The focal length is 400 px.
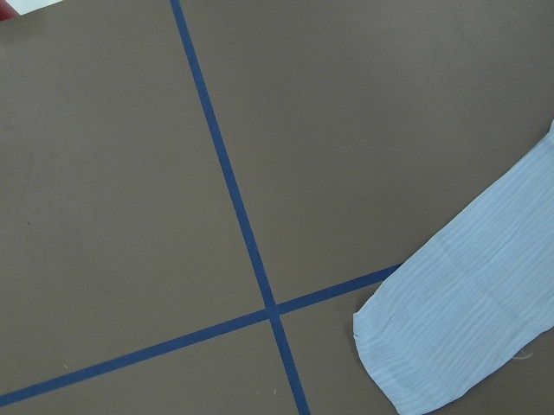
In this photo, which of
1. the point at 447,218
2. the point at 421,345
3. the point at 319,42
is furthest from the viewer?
the point at 319,42

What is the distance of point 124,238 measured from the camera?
397mm

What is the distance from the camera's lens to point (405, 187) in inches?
15.39

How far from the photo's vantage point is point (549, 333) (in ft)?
1.182

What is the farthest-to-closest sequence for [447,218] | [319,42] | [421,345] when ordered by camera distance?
[319,42]
[447,218]
[421,345]

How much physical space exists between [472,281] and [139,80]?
15.23 inches

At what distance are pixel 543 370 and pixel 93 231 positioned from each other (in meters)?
0.438

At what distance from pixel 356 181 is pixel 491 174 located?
13.0 centimetres

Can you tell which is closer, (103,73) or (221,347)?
(221,347)

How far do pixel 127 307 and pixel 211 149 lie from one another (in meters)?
0.174

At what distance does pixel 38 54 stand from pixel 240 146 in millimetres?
251

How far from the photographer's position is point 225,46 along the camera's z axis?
1.408ft

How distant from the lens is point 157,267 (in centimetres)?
39.0

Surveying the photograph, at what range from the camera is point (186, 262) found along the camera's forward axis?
389 mm

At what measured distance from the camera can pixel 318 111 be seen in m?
0.410

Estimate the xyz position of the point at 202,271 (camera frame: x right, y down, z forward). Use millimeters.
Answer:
(-72, 59, 387)

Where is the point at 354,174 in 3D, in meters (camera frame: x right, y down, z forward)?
(0.076, -0.035, 0.396)

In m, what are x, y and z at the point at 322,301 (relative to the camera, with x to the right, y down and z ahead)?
(0.042, 0.086, 0.376)

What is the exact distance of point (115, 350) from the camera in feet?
1.240

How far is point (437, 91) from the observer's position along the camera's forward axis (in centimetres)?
40.7

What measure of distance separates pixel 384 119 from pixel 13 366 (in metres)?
0.432

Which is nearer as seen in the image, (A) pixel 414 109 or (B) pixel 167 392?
(B) pixel 167 392
